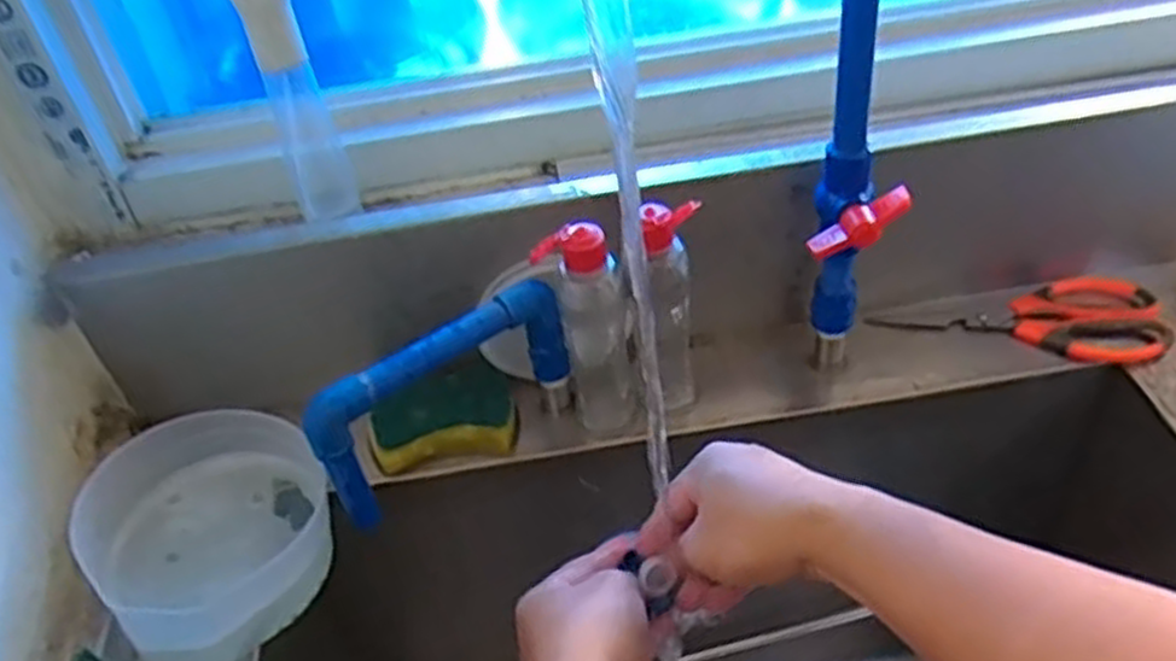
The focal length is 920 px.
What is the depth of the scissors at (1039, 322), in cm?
69.4
